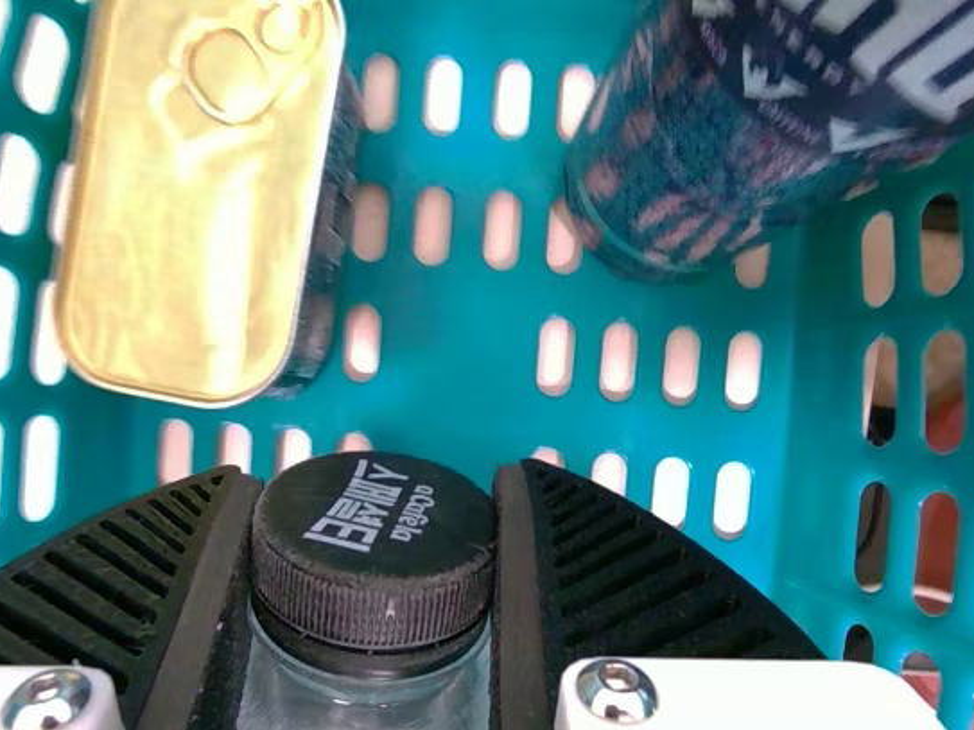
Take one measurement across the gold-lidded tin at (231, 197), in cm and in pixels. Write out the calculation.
Physical size ≈ 6.4 cm
Endpoints: (74, 176), (346, 214)
Apparent size = √((346 − 74)² + (214 − 176)²) = 275 px
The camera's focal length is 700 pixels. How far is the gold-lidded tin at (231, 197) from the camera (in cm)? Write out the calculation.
Distance = focal length × physical size / apparent size = 700 × 6.4 / 275 = 16.3 cm
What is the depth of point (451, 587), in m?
0.100
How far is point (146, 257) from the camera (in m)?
0.157
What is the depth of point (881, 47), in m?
0.076
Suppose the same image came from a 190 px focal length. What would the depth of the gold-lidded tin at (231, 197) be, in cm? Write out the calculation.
Distance = focal length × physical size / apparent size = 190 × 6.4 / 275 = 4.4 cm
